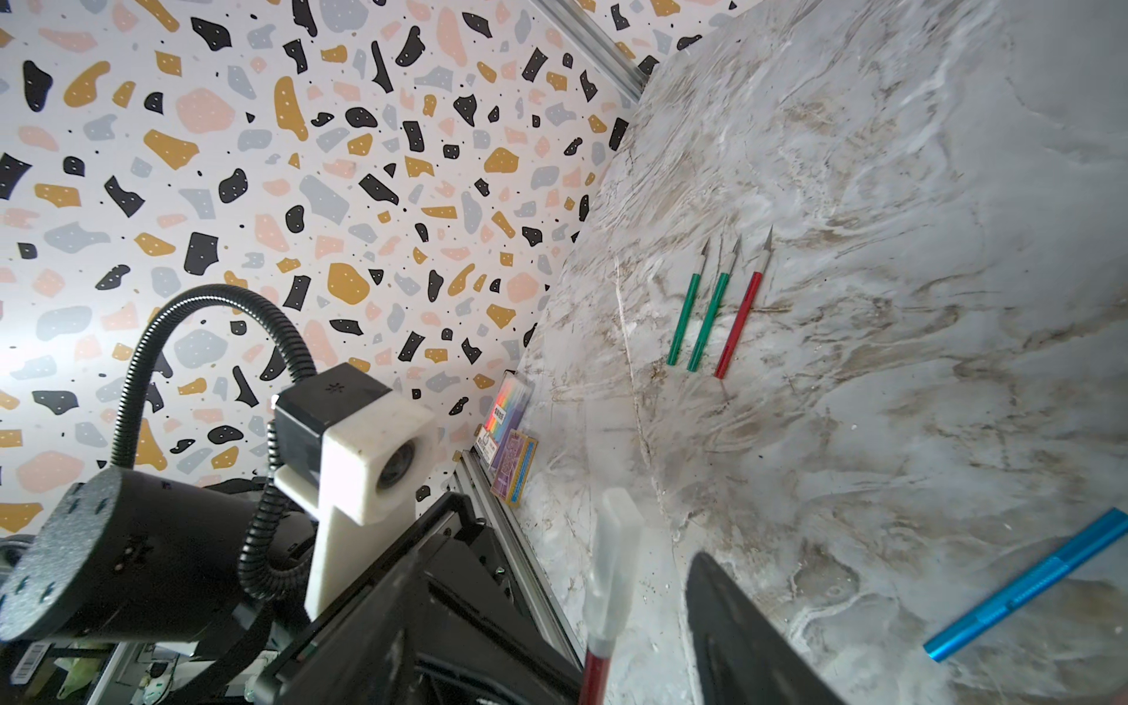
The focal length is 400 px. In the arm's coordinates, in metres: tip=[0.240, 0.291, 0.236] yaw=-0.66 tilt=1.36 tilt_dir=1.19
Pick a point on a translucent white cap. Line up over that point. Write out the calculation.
Translucent white cap: at (617, 541)
Spot straight below the gripper: (600, 586)
Error right in the image ≈ 0.014 m
Error up in the image ≈ 0.005 m
Image right, in the arm's axes = (cos(yaw), sin(yaw)) = (cos(-0.66), sin(-0.66)) = (0.790, -0.613)
Image up, in the arm's axes = (-sin(yaw), cos(yaw)) = (0.613, 0.790)
Move = error right × image right + error up × image up = 0.014 × (0.790, -0.613) + 0.005 × (0.613, 0.790) = (0.014, -0.005) m
New position = tip + move = (0.240, 0.291) + (0.014, -0.005) = (0.254, 0.286) m
Length of the move = √(0.014² + (-0.005)²) = 0.015 m
Lined up before moving (within 0.02 m)? 0.015 < 0.02, so yes
